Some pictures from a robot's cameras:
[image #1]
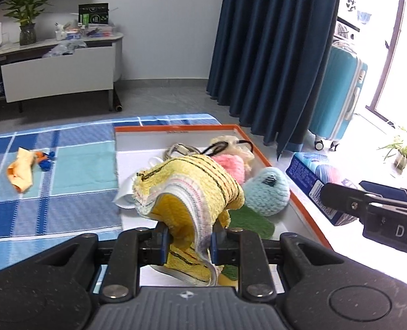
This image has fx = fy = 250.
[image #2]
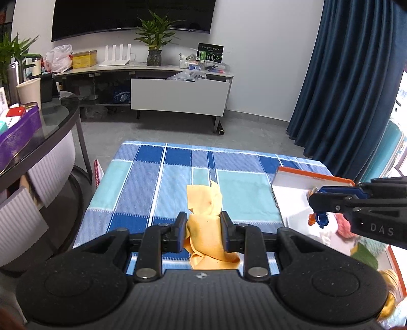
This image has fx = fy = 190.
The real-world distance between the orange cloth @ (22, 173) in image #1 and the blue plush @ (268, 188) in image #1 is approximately 340 millimeters.
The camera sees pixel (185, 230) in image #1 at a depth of 119 millimeters.
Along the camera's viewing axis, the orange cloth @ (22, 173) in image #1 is 286 millimeters out.
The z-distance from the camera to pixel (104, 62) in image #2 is 1091 millimeters.
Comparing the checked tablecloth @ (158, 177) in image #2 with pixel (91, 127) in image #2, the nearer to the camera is the checked tablecloth @ (158, 177) in image #2.
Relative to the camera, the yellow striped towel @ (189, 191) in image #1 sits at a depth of 112 millimeters.
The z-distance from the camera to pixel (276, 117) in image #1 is 1172 millimeters.
